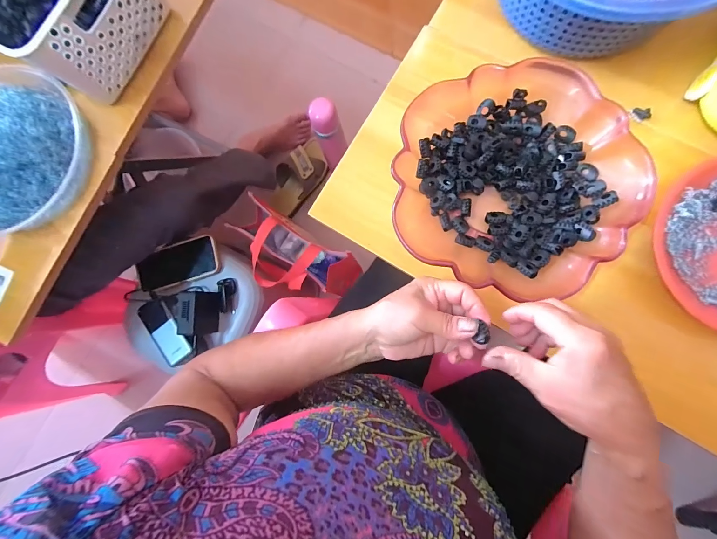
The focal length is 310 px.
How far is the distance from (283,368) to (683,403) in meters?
0.44

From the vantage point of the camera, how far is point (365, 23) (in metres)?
0.89

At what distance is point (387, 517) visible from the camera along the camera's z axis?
20.4 centimetres

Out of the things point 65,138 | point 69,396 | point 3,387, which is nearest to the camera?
point 65,138

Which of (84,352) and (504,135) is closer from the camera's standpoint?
(504,135)

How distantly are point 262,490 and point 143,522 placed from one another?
6.2 centimetres

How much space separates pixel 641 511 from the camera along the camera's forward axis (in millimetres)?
216

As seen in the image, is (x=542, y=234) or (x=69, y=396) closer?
(x=542, y=234)

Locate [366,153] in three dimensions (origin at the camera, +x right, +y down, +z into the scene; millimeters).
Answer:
(11, -154, 412)

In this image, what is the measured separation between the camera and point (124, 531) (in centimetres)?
15.9

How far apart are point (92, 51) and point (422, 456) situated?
0.57 m

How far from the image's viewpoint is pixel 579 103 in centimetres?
33.4

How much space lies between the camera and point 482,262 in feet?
1.14

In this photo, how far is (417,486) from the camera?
0.23 m

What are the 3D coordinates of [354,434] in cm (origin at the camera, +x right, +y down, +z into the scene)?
(-0.3, 13.1, 24.8)

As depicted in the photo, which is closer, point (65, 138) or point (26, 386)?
point (65, 138)

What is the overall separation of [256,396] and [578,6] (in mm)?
503

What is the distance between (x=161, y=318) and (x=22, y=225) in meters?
0.24

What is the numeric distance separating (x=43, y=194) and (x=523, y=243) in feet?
2.01

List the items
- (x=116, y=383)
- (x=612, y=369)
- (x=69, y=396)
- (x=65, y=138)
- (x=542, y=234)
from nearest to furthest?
(x=612, y=369) < (x=542, y=234) < (x=65, y=138) < (x=69, y=396) < (x=116, y=383)

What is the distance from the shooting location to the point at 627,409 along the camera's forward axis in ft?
0.69

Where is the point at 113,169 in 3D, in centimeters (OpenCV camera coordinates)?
(-34.6, -14.2, 44.1)

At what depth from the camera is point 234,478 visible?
0.653ft
